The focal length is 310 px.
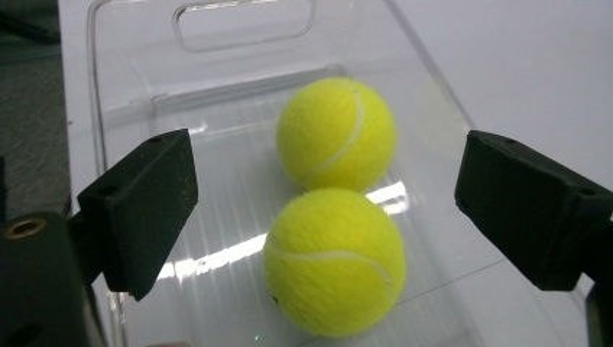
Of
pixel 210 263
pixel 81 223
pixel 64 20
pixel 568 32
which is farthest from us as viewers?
pixel 568 32

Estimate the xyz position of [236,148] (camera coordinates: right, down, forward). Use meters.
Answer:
(-0.048, -0.017, 0.214)

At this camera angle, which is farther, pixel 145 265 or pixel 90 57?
pixel 90 57

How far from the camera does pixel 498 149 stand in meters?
0.081

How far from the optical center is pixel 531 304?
0.189 meters

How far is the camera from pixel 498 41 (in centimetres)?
29.7

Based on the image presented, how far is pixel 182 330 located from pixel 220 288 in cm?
2.8

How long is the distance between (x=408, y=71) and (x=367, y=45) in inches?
1.66

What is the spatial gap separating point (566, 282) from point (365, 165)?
101 millimetres

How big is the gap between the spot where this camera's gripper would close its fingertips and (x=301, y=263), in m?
0.047

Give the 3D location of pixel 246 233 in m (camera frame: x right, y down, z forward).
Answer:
(-0.036, 0.036, 0.189)

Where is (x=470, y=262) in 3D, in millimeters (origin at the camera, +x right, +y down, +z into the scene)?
(103, 56, 196)

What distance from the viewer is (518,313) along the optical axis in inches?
7.32

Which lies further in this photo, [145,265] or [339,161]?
[339,161]

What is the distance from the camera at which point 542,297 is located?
0.630ft

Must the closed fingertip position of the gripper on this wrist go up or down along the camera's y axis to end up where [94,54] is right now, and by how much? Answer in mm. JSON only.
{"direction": "up", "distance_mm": 50}

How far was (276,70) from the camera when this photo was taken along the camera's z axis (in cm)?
24.8

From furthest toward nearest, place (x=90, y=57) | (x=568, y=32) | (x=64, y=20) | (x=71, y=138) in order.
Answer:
(x=568, y=32), (x=64, y=20), (x=71, y=138), (x=90, y=57)

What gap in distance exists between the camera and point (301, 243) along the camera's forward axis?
13.0 cm

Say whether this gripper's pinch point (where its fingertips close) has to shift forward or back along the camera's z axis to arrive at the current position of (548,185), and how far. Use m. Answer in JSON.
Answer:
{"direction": "back", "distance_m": 0.040}

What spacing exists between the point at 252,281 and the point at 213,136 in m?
0.101

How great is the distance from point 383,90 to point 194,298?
0.657 ft

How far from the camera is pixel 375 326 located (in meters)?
0.173

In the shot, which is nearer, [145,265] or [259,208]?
[145,265]

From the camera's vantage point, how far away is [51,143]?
91.4 cm

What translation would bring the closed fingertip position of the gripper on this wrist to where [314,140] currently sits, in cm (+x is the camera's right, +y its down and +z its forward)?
(-0.1, -1.2, 4.9)
